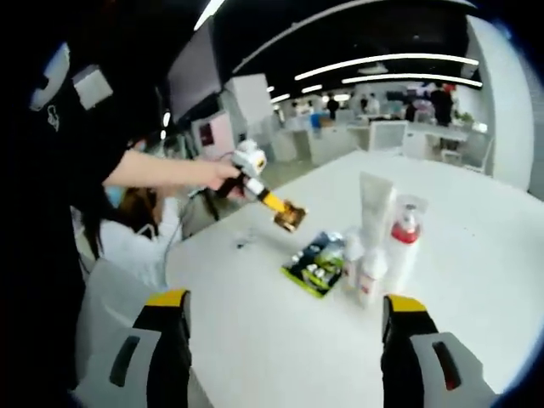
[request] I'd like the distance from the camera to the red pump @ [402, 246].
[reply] 7.5 inches
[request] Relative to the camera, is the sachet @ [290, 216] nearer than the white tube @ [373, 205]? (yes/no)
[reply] no
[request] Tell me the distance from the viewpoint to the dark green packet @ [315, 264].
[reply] 13.6 inches
